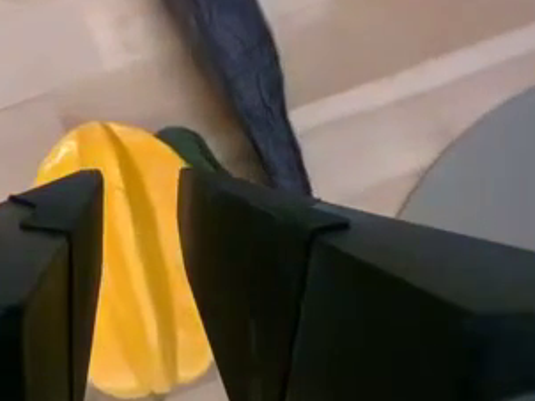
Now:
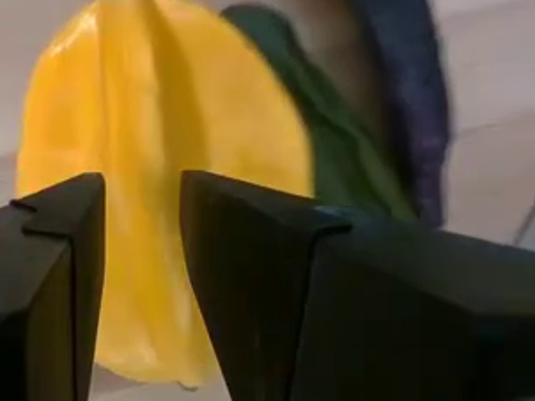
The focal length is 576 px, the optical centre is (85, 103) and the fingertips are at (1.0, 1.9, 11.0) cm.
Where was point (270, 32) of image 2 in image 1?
[189, 146]
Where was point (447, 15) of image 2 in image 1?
[300, 130]
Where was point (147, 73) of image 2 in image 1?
[116, 176]
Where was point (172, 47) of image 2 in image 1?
[128, 158]
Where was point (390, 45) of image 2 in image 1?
[267, 151]
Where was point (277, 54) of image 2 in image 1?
[194, 164]
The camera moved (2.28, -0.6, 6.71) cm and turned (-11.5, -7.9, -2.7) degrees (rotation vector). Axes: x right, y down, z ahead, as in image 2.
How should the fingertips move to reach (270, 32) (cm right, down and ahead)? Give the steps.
Match in image 1: (189, 146)
Lens distortion: small
With the camera's turn undone = (189, 146) rotated by (11.5, 7.9, 2.7) degrees = (275, 36)
Disparity in x = 275 − 270 = 5 px, too small to triangulate
Depth ≈ 16.9 cm
Right of the camera = (x − centre x) × depth ÷ focal length = (270 − 85) × 16.9 ÷ 576 = 5.4 cm
Down from the camera = (y − centre y) × depth ÷ focal length = (32 − 103) × 16.9 ÷ 576 = -2.1 cm
Offset = (right, down, depth) − fingertips = (5.4, -2.1, 16.9) − (1.0, 1.9, 11.0) = (4.4, -4.0, 5.9) cm
Would the fingertips close on that exact spot? no
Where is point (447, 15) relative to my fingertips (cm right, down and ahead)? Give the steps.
Match in image 1: (300, 130)
Lens distortion: small
With the camera's turn undone = (300, 130) rotated by (11.5, 7.9, 2.7) degrees = (400, 24)
Disparity in x = 400 − 447 = -47 px
Pixels from centre = 400 − 85 = 315 px
Depth = (focal length × move right − pixels from centre × move ahead) ÷ disparity = (576 × 2.28 − 315 × 6.71) ÷ (-47) = (1313.28 − 2113.65) ÷ (-47) = -800.37 ÷ (-47) = 17.0 cm
Right of the camera = (x − centre x) × depth ÷ focal length = (447 − 85) × 17.0 ÷ 576 = 10.7 cm
Down from the camera = (y − centre y) × depth ÷ focal length = (15 − 103) × 17.0 ÷ 576 = -2.6 cm
Offset = (right, down, depth) − fingertips = (10.7, -2.6, 17.0) − (1.0, 1.9, 11.0) = (9.7, -4.5, 6.0) cm
Would the fingertips close on that exact spot? no
